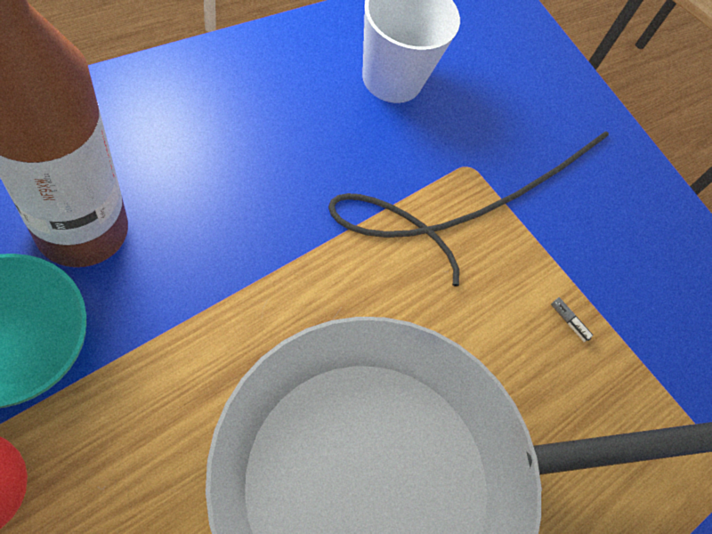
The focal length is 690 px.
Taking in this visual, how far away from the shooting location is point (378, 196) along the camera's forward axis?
64.5 centimetres

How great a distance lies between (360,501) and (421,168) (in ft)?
1.034

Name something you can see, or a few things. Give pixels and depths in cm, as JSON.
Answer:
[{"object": "cup", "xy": [399, 61], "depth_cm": 63.4}, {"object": "battery", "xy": [571, 319], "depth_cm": 60.9}]

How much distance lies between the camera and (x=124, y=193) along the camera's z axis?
0.603 metres

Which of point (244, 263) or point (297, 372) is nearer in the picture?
point (297, 372)

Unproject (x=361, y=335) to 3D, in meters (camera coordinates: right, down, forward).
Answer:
(0.005, 0.055, 0.546)

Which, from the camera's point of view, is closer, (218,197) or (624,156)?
(218,197)

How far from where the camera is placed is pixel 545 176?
680 millimetres

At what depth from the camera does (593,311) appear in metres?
0.628

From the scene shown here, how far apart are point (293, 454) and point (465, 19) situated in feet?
1.680

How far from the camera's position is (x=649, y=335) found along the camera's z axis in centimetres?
62.6

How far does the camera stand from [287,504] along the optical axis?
1.667 feet

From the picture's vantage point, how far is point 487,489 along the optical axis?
536 mm

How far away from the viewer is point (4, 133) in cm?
40.8

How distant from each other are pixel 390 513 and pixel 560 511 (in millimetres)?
137

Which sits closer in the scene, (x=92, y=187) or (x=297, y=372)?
(x=92, y=187)

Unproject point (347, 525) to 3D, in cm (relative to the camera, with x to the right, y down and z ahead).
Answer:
(-0.6, 19.0, 50.8)

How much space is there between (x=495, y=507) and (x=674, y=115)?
1670mm
